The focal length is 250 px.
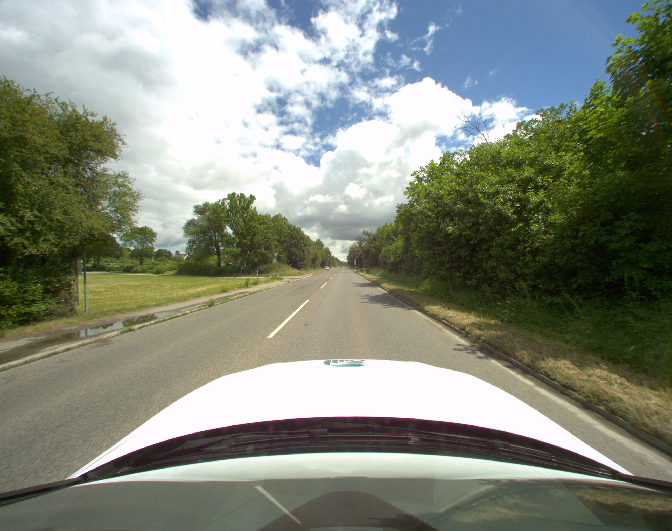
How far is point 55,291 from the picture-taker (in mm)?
8508

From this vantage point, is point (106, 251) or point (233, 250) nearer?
point (106, 251)

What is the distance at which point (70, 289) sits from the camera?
347 inches

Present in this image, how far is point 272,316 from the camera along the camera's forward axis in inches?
311

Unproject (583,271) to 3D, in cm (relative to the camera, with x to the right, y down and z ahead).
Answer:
(611, 19, 631)

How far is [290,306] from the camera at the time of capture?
9.78 metres

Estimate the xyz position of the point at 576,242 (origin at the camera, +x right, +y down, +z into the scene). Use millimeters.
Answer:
(5512, -506, 5886)

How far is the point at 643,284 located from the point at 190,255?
185 ft

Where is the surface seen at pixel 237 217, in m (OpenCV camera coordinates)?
(-20.78, -9.18, 50.43)

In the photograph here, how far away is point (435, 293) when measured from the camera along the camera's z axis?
1264 cm

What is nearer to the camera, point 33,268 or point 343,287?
point 33,268

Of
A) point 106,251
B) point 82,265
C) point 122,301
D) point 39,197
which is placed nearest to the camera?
point 39,197

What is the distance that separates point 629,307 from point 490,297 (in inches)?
114

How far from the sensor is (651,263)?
5450mm

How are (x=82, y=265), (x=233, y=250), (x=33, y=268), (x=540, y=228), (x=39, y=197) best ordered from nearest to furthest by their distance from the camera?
1. (x=540, y=228)
2. (x=39, y=197)
3. (x=33, y=268)
4. (x=82, y=265)
5. (x=233, y=250)

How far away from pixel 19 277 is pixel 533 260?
1489 centimetres

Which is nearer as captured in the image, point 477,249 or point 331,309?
point 331,309

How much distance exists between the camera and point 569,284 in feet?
22.1

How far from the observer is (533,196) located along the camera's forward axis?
7.71 metres

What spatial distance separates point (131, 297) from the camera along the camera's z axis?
1832cm

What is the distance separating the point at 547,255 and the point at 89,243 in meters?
15.4

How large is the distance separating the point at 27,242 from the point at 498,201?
1399cm

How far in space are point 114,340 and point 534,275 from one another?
1141 centimetres
